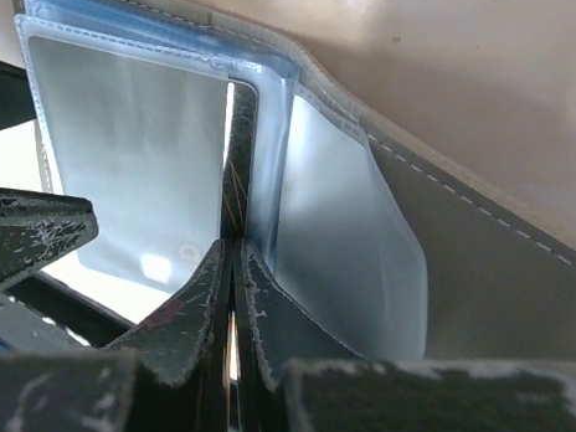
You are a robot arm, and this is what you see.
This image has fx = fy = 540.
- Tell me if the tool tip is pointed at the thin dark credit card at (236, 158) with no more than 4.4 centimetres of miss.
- Yes.
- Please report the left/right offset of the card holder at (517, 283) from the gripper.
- 5.8 centimetres right.
